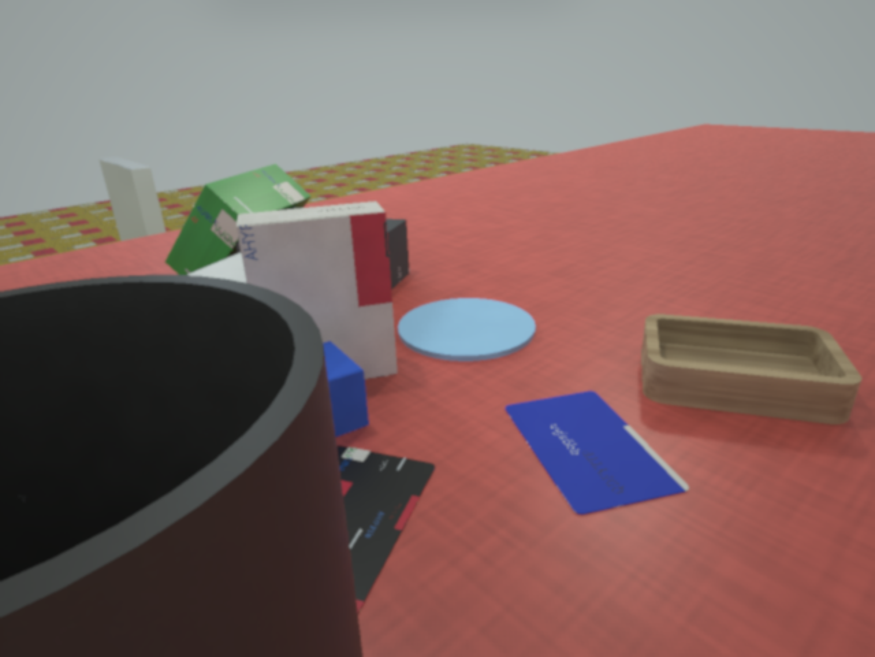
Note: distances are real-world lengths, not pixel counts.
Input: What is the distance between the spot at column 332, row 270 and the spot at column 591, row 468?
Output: 17 cm.
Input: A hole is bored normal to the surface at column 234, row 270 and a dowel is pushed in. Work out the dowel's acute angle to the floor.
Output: 90 deg.
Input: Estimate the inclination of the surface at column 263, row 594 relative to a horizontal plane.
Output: 90 deg.
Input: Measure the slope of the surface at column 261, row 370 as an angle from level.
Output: 90 deg.
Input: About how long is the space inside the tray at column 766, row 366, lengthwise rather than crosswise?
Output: 9 cm.
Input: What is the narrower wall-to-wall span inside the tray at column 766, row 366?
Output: 6 cm.
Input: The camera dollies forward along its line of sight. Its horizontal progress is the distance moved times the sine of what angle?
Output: 65 deg.
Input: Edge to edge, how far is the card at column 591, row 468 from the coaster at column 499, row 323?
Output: 5 cm.
